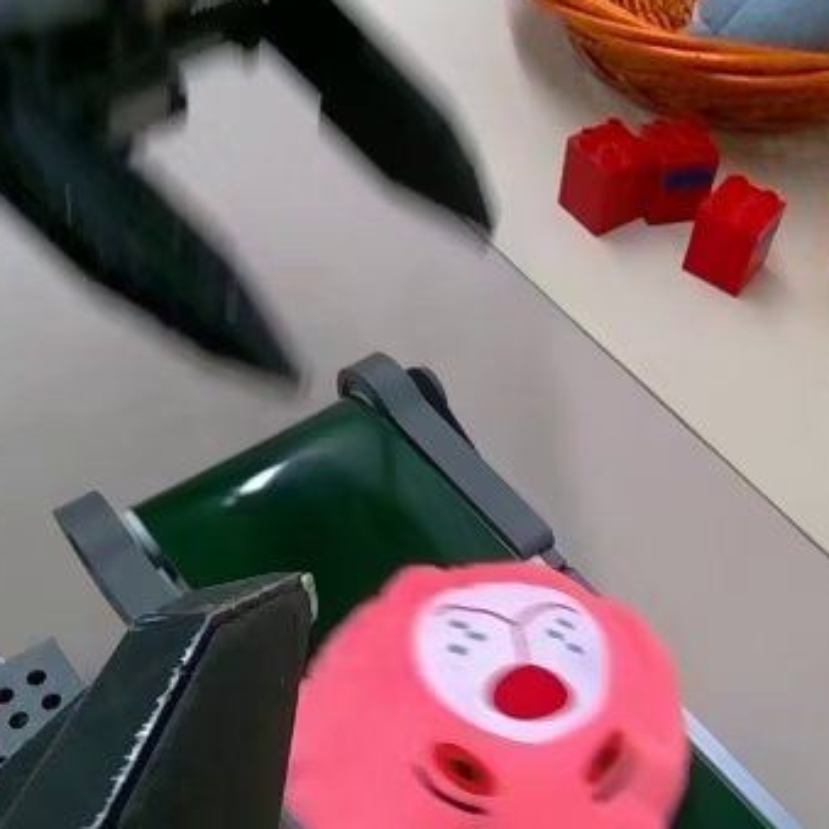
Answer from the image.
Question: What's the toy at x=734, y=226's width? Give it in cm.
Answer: 3.5 cm

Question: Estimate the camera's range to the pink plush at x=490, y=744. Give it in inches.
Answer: 8.2 in

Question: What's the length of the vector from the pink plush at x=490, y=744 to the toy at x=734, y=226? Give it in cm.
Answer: 30.5 cm

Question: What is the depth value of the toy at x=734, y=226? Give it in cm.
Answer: 43.0 cm

